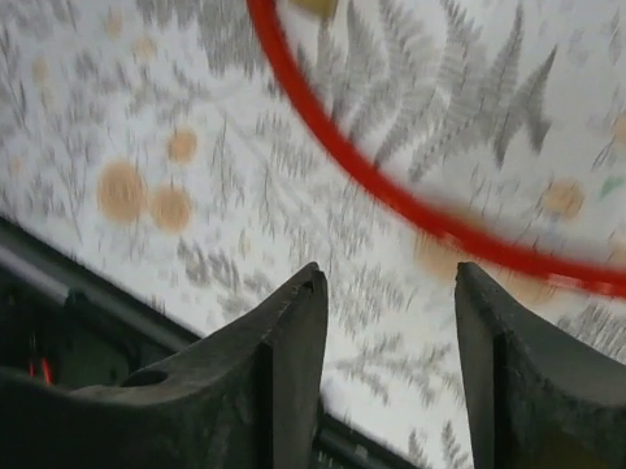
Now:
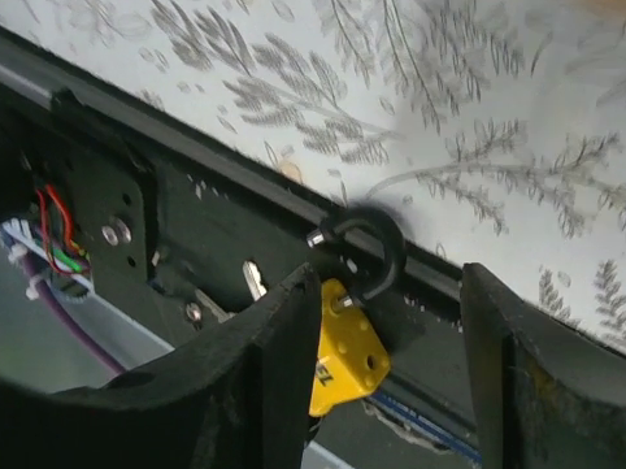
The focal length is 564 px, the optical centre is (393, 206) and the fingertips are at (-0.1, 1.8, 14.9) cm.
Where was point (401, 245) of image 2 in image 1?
[321, 414]
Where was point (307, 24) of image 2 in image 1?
[282, 268]
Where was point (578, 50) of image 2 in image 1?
[430, 299]
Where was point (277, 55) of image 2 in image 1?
[258, 285]
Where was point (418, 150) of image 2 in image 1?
[340, 349]
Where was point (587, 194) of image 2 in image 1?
[436, 379]
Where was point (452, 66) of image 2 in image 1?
[364, 302]
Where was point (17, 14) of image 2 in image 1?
[66, 236]
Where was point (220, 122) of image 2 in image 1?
[206, 323]
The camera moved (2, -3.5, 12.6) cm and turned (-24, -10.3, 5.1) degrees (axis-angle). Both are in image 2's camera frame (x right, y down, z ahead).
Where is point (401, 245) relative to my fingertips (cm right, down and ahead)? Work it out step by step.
Same point in image 1: (321, 414)
Lens distortion: small
Corrected for the turn = (321, 414) rotated by (24, 10.3, -5.1) degrees = (433, 169)
Shift in y = 169 − 245 = -76 px
Pixels from centre = 169 − 206 = -37 px
Depth = (focal length × move down − pixels from centre × move ahead) / shift = (564 × (-3.5) − (-37) × 12.6) / (-76) = (-1974 − (-466.2)) / (-76) = -1507.8 / (-76) = 19.8 cm
Right of the camera = (x − centre x) × depth / focal length = (401 − 393) × 19.8 / 564 = 0.3 cm
Down from the camera = (y − centre y) × depth / focal length = (245 − 206) × 19.8 / 564 = 1.4 cm
From the fingertips = (right, down, depth) − fingertips = (0.3, 1.4, 19.8) − (-0.1, 1.8, 14.9) = (0.4, -0.4, 4.9) cm
Between the fingers? no
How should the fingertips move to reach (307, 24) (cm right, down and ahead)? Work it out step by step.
Same point in image 1: (282, 268)
Lens distortion: small
Corrected for the turn = (282, 268) rotated by (24, 10.3, -5.1) degrees = (379, 32)
Shift in x = 379 − 307 = 72 px
Pixels from centre = 379 − 393 = -14 px
Depth = (focal length × move right − pixels from centre × move ahead) / shift = (564 × 2 − (-14) × 12.6) / 72 = (1128 − (-176.4)) / 72 = 1304.4 / 72 = 18.1 cm
Right of the camera = (x − centre x) × depth / focal length = (307 − 393) × 18.1 / 564 = -2.8 cm
Down from the camera = (y − centre y) × depth / focal length = (24 − 206) × 18.1 / 564 = -5.8 cm
From the fingertips = (right, down, depth) − fingertips = (-2.8, -5.8, 18.1) − (-0.1, 1.8, 14.9) = (-2.7, -7.6, 3.2) cm
Between the fingers? no
